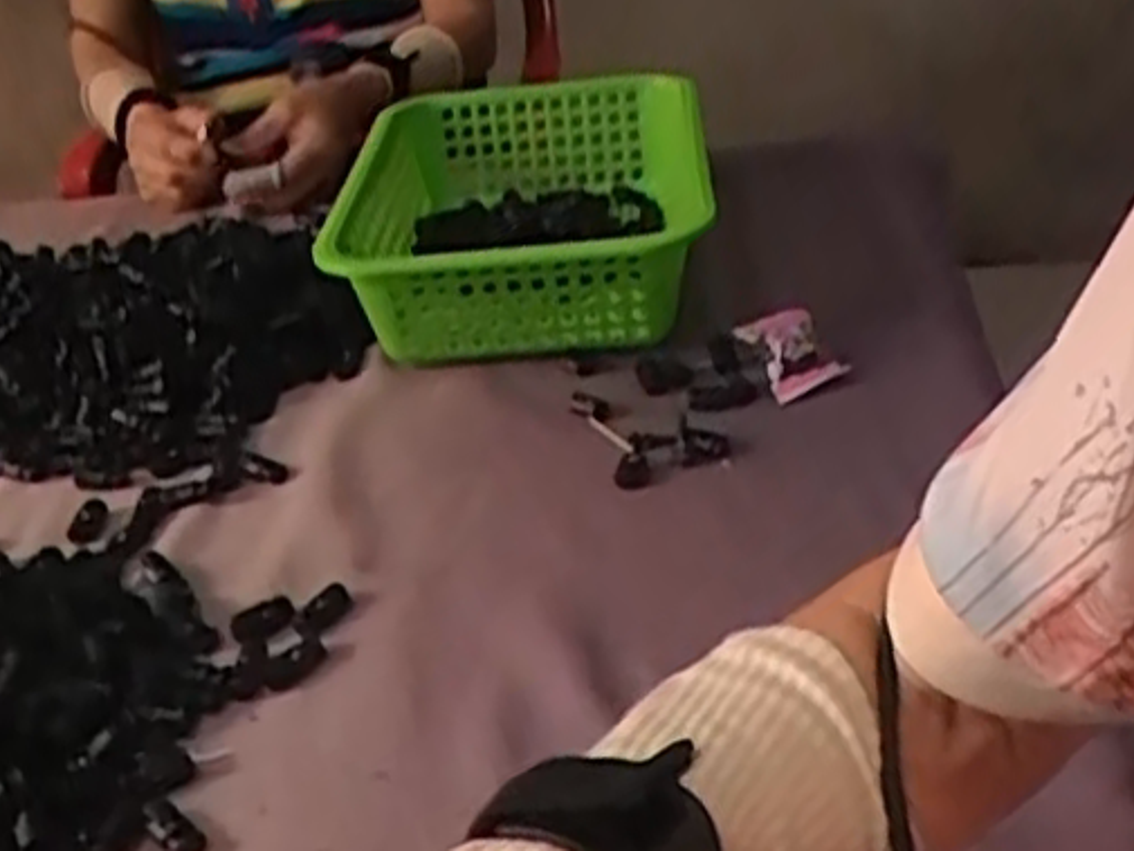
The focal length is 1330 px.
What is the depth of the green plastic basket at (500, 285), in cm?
86.2
